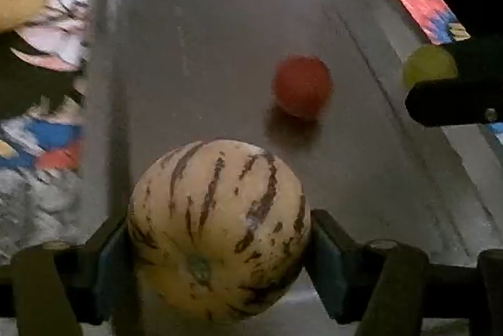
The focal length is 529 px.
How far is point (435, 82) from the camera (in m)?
0.193
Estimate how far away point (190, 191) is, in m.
0.130
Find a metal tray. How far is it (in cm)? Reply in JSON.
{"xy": [215, 29], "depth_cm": 33.2}
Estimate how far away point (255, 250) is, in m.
0.125
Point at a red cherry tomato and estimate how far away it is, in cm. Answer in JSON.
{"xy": [302, 86], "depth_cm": 26.2}
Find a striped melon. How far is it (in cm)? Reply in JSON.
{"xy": [219, 228], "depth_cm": 12.5}
